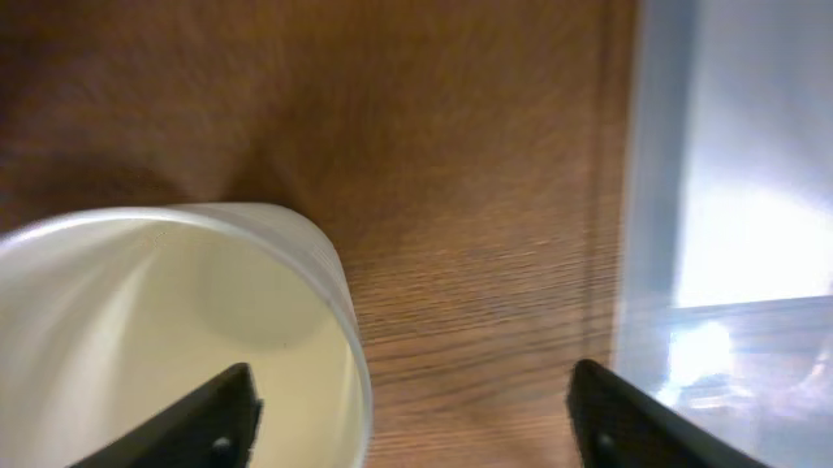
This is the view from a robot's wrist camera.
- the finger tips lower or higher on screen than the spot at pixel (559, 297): Lower.
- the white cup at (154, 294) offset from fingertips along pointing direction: 0.05 m.
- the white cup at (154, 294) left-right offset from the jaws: 0.09 m to the left.
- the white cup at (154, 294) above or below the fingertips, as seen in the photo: Above.
